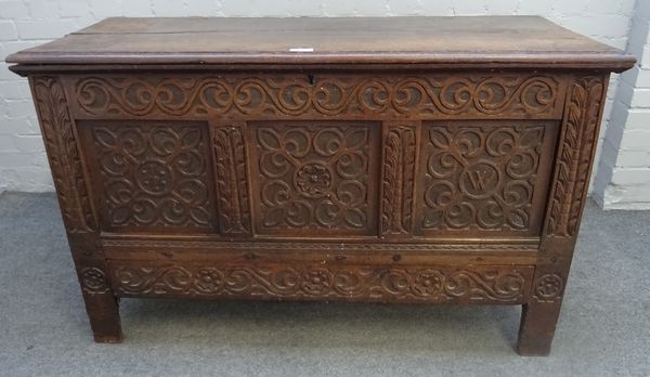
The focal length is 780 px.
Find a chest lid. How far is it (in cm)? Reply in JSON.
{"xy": [327, 42], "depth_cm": 177.7}
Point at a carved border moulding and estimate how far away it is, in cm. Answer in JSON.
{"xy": [317, 94], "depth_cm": 169.2}
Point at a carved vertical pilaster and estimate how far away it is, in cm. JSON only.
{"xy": [562, 211], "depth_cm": 177.9}
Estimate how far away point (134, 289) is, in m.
1.932
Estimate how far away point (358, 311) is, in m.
2.125
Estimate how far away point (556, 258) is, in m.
1.831
